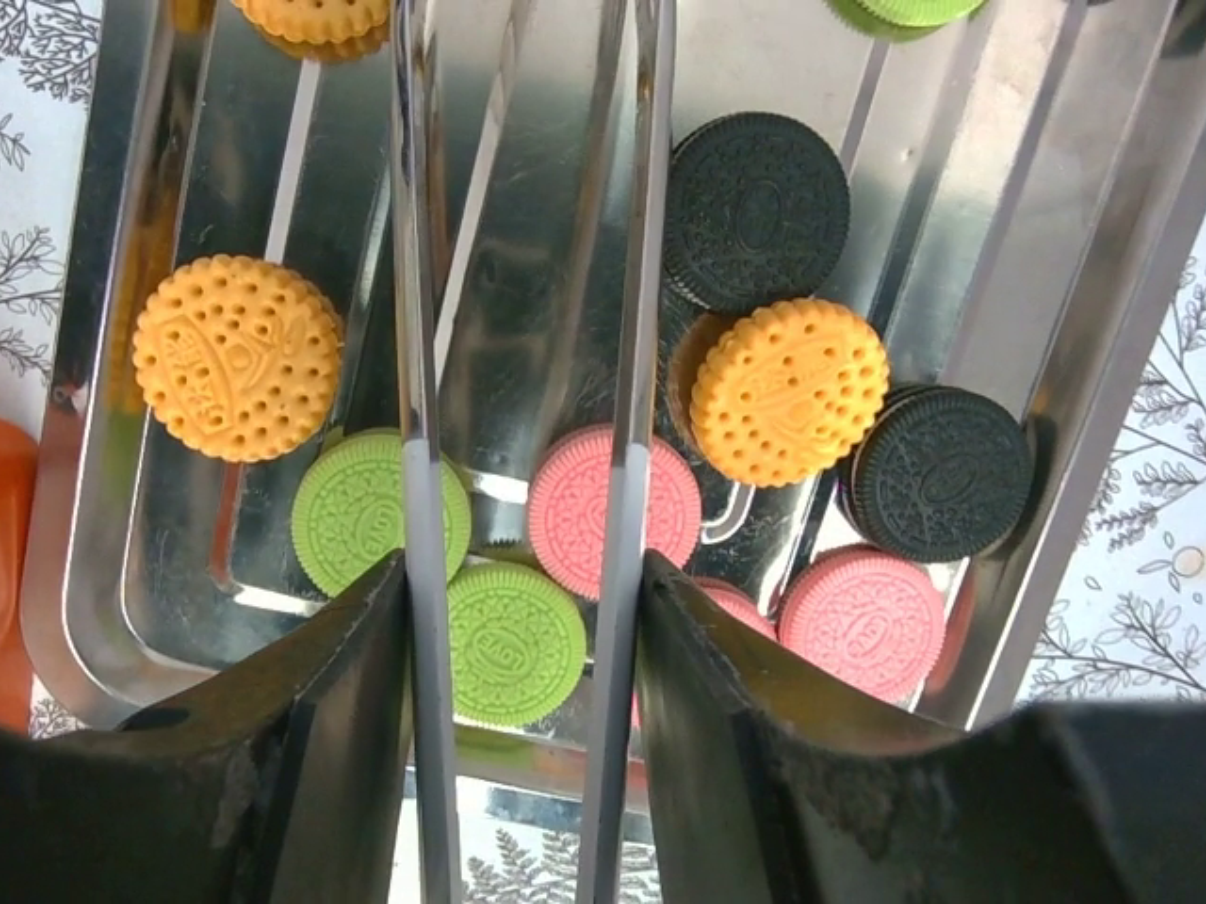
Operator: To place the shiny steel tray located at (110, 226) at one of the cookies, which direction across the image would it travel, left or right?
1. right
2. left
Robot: 1.
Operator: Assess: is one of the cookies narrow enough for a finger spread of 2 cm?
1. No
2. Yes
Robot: 1.
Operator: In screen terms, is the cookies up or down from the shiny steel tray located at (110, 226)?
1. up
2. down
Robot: 2.
